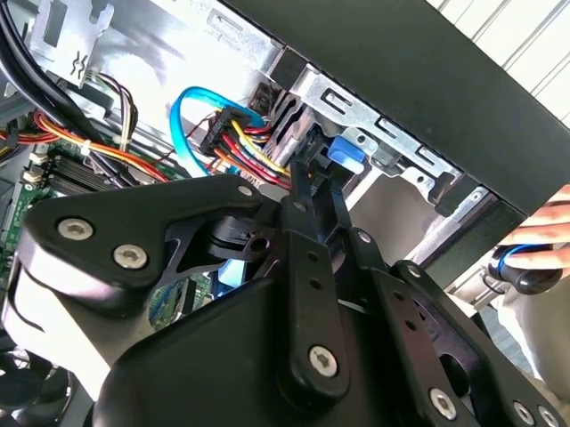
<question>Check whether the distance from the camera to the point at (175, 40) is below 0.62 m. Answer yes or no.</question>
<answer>yes</answer>
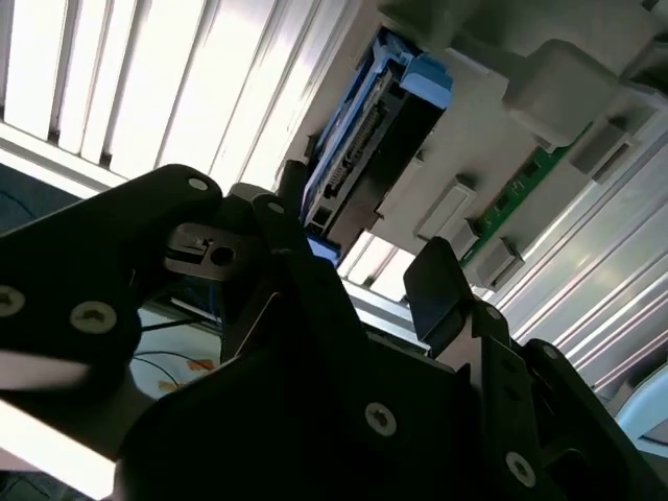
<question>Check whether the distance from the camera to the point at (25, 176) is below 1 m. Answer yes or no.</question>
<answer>no</answer>
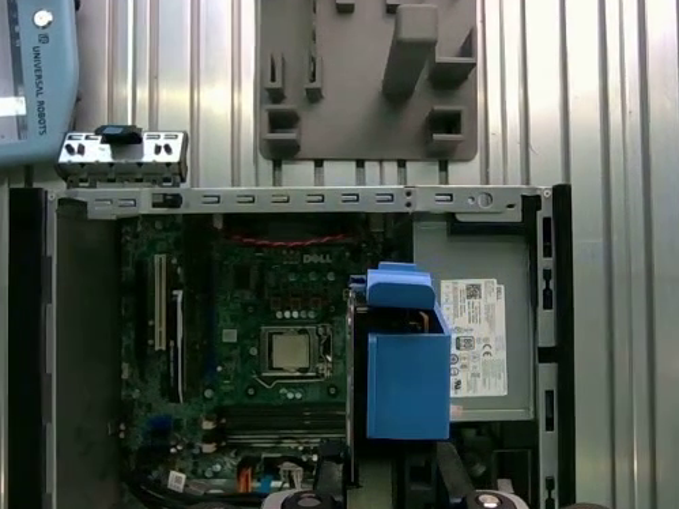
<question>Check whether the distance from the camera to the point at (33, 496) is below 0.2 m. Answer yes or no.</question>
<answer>no</answer>
